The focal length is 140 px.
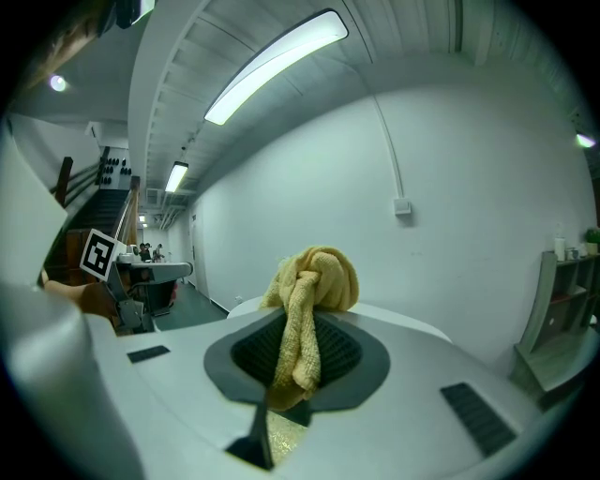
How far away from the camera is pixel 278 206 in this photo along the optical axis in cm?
122.9

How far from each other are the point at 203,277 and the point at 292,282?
3.358 m

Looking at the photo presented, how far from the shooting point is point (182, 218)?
3.584 meters

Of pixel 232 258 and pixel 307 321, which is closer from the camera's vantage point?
pixel 307 321

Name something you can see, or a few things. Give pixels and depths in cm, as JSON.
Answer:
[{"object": "cloth", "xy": [309, 286], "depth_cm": 9.6}]

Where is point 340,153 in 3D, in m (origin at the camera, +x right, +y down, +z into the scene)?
(0.277, -0.588, 0.876)

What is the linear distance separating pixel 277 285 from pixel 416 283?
35.70 inches

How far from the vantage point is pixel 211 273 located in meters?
2.314

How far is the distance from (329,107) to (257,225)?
1.260m

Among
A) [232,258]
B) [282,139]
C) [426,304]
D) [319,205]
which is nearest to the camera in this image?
[426,304]

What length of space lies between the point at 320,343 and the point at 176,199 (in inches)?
181.17

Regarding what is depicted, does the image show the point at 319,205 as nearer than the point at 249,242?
Yes

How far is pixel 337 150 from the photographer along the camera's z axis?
88.6 centimetres

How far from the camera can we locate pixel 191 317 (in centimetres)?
185.2

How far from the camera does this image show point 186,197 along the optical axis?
10.083 ft

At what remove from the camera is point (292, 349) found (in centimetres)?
8.0

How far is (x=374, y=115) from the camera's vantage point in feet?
2.326

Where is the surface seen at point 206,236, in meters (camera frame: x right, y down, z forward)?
(-1.730, -0.025, 2.325)
